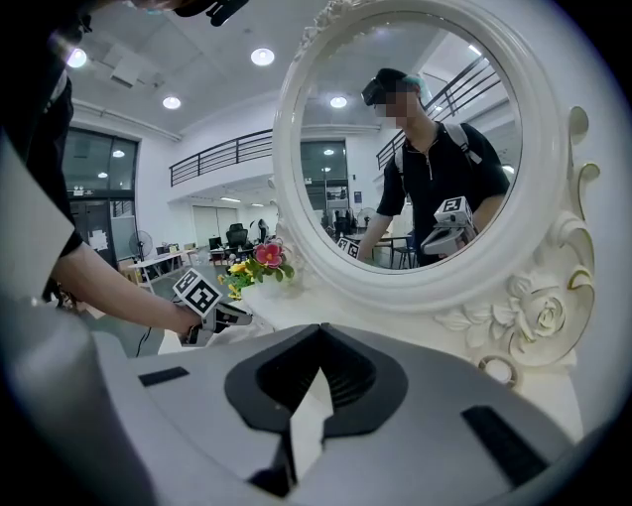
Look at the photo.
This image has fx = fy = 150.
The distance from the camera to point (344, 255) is 312 millimeters.
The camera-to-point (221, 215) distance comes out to 5193 millimeters.
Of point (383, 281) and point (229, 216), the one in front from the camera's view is point (383, 281).
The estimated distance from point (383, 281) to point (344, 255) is 108 millimeters.
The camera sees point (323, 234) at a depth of 346 millimeters.
